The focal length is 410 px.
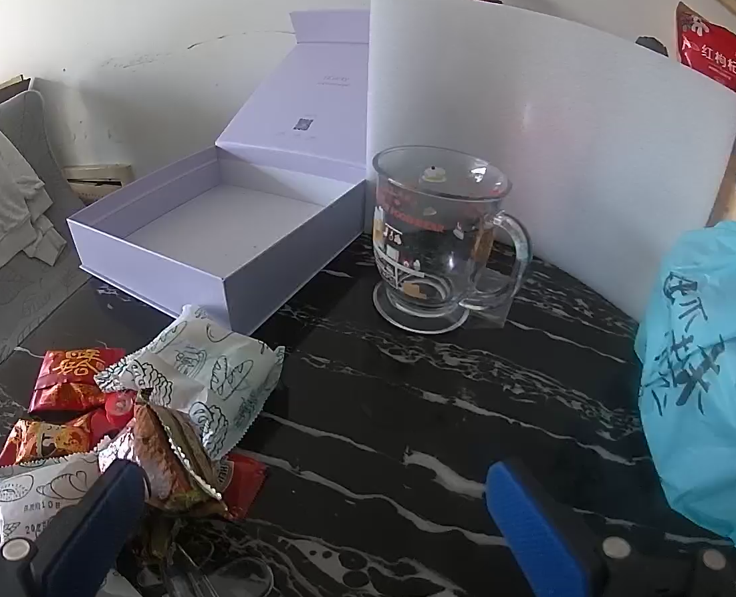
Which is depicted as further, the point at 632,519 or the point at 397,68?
the point at 397,68

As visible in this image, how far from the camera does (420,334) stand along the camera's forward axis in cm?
30.9

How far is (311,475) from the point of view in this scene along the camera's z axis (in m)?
0.211

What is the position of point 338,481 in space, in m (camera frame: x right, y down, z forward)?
(-0.014, 0.100, 0.209)

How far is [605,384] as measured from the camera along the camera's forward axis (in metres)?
0.281

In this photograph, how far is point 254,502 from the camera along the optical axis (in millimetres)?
194

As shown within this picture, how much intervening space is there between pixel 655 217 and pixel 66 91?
1220 mm

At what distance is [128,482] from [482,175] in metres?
0.287

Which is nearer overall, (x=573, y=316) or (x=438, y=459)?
(x=438, y=459)

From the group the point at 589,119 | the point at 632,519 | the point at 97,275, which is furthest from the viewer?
the point at 97,275

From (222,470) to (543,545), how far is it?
17.5 cm

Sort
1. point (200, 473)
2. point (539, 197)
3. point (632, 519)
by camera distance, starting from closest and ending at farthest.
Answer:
point (200, 473)
point (632, 519)
point (539, 197)

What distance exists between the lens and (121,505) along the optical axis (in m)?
0.081

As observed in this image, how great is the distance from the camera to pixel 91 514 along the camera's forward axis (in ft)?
0.220

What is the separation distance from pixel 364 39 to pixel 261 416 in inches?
20.03

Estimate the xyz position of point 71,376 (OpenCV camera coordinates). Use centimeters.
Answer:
(-19.6, 4.8, 21.9)

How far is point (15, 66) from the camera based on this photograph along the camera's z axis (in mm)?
726

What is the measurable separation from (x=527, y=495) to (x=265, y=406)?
0.624ft

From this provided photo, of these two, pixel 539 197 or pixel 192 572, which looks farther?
pixel 539 197

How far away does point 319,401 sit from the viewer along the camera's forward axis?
0.827ft

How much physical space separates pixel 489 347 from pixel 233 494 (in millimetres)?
209

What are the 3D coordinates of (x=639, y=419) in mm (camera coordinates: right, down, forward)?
(211, 84, 255)

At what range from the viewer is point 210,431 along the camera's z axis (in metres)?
0.192
